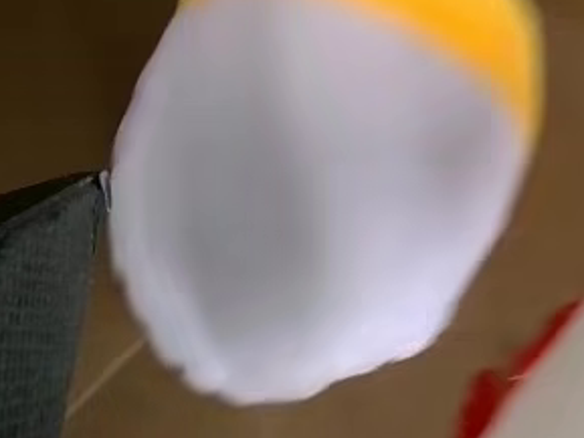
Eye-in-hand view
The point at (292, 128) — depth? Use inches. Answer: About 4.4 inches.
Which has more distance from the camera: the point at (57, 223) or the point at (312, 7)? Answer: The point at (312, 7).
Which has the lower depth value, the point at (514, 380) or the point at (211, 376)? Answer: The point at (211, 376).
distance from camera to the point at (445, 281)? Use inches. Answer: About 4.7 inches.
